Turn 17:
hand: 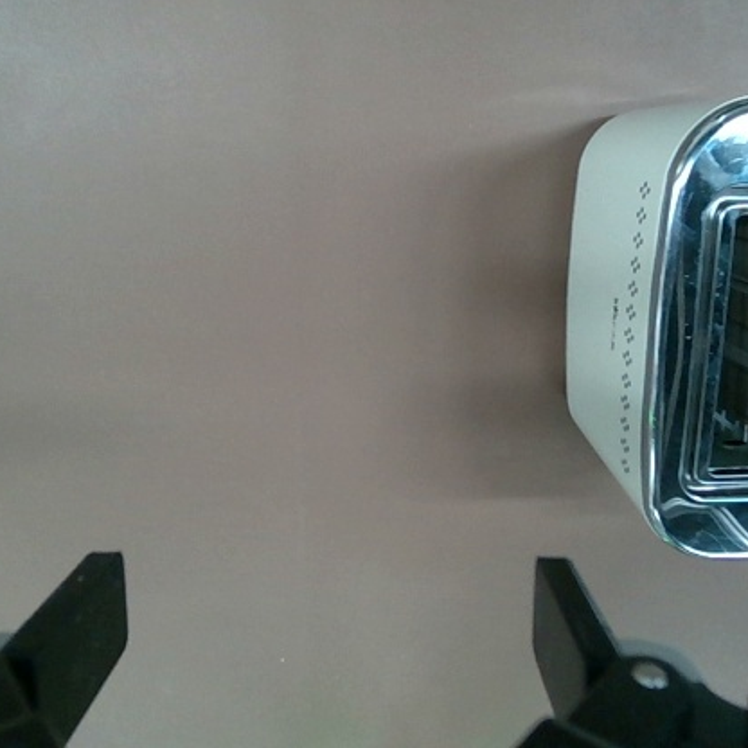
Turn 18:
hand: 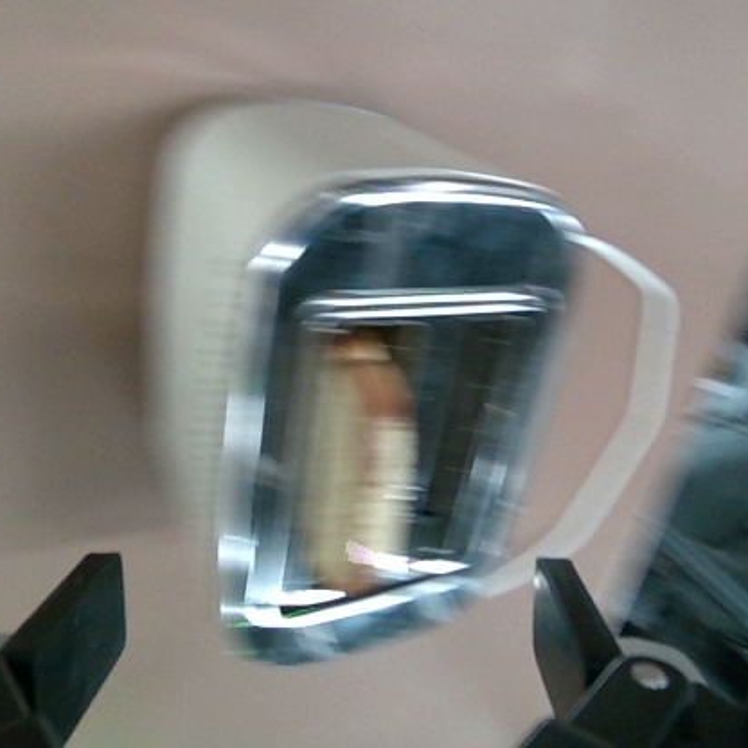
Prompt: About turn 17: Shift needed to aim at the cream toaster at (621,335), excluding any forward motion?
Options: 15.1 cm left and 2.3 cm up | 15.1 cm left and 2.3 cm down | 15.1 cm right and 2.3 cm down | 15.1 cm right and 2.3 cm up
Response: 15.1 cm right and 2.3 cm up

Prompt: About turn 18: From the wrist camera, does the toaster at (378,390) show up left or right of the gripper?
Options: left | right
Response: right

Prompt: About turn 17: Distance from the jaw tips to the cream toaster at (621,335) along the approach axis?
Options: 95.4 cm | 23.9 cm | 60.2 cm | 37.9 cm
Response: 23.9 cm

